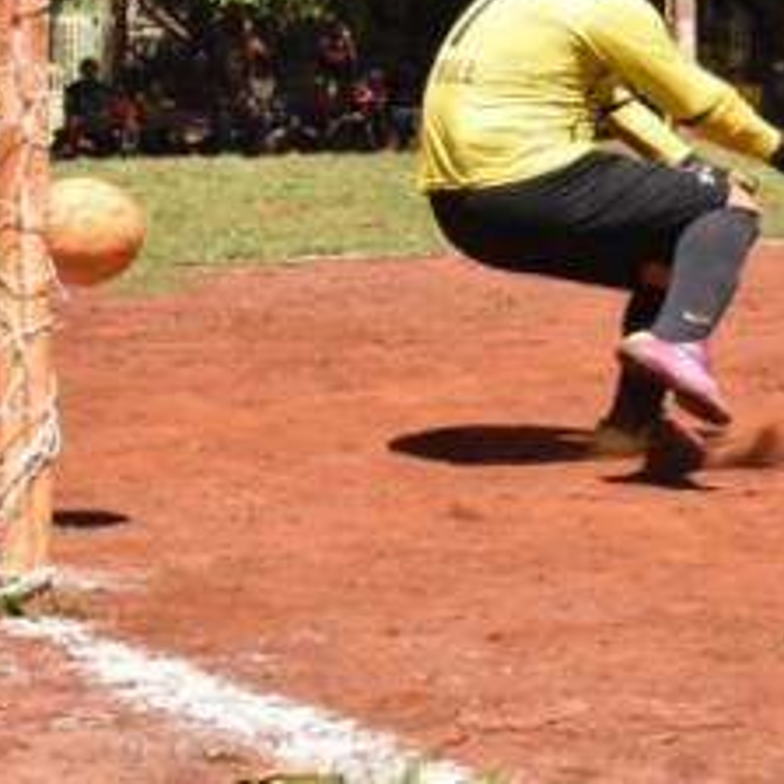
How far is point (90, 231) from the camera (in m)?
7.148
